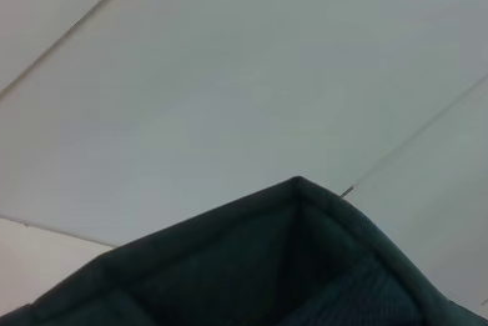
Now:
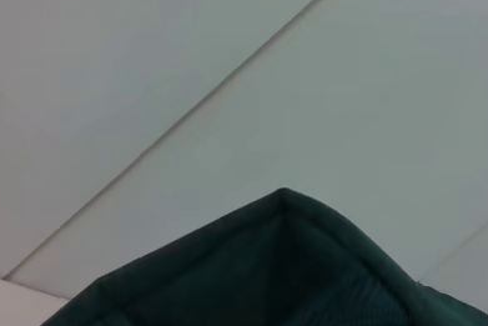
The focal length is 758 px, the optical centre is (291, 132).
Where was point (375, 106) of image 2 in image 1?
[301, 6]
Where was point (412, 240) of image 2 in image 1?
[345, 144]
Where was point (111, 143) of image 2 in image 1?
[6, 42]
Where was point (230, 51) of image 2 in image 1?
out of view
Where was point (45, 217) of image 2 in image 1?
out of view
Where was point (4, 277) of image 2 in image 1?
out of view
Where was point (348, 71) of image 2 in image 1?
out of view
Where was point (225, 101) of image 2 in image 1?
out of view
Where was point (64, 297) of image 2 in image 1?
out of view
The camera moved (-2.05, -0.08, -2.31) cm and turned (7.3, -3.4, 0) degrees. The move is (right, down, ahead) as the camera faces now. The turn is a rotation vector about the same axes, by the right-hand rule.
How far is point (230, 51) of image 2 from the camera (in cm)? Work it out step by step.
In image 1: out of view, so can't triangulate
Depth by eye ≈ 40.8 cm
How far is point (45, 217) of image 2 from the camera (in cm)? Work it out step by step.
In image 1: out of view, so can't triangulate
Depth by eye ≈ 42.5 cm
